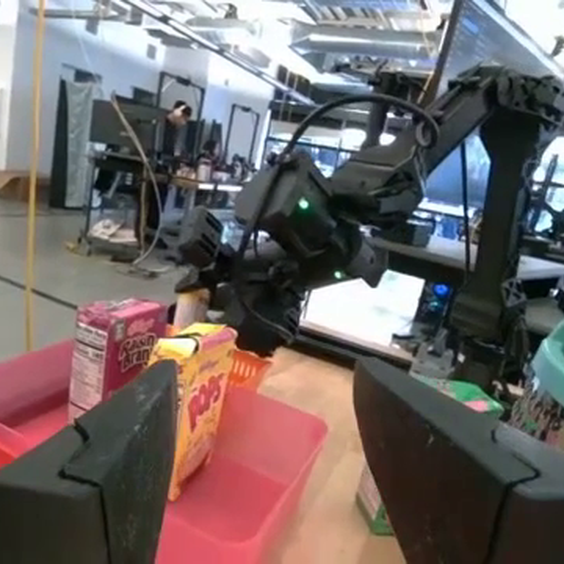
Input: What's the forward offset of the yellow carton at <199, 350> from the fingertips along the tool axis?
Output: I'd say 8.7in.
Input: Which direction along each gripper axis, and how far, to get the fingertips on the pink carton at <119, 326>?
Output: It's 3.4in left, 4.3in down and 10.5in forward in the gripper's frame.
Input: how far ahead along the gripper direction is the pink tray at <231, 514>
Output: Roughly 8.1in.
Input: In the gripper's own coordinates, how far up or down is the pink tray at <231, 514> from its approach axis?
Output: The pink tray at <231, 514> is 9.4in down.
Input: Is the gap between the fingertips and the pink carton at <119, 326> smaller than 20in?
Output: yep
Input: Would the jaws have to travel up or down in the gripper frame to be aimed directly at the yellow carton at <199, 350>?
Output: Move down.
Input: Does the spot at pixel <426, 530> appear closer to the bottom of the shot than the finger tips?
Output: Yep.
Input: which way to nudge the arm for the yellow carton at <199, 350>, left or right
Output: It's left for the yellow carton at <199, 350>.
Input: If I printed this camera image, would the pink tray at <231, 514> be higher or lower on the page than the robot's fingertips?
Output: In the camera image, the pink tray at <231, 514> appears lower than the robot's fingertips.
